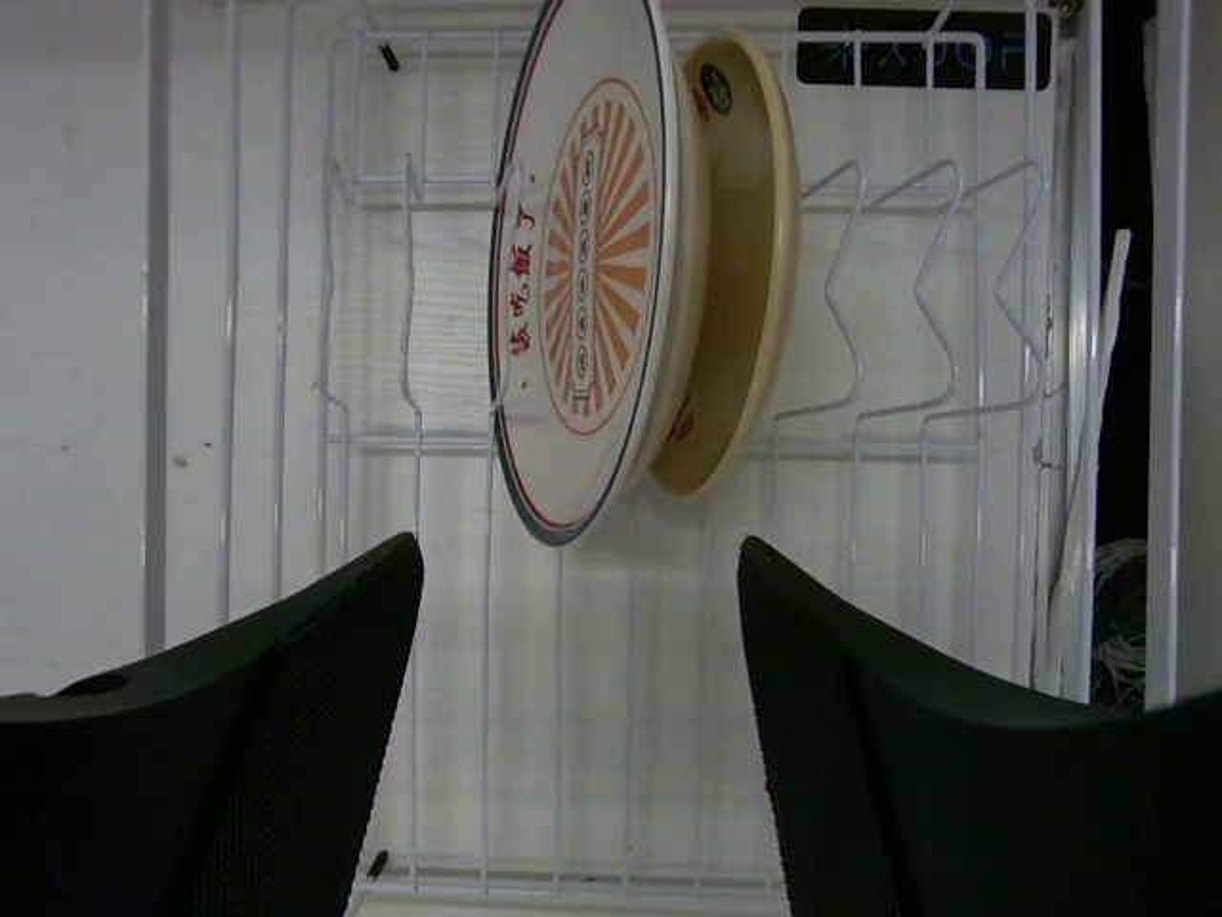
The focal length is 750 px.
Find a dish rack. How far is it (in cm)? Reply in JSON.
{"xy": [575, 755], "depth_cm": 33.8}
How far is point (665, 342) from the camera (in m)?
0.183
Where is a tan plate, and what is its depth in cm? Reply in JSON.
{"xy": [749, 132], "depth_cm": 22.3}
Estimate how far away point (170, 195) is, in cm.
34.3
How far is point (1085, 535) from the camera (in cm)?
32.7
